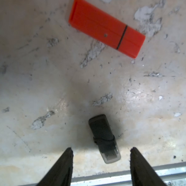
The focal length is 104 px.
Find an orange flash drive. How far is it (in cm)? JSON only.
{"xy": [106, 29], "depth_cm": 7.4}
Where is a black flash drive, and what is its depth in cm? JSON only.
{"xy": [101, 129], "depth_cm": 10.1}
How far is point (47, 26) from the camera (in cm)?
7.8
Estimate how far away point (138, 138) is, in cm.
11.4
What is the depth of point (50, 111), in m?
0.099
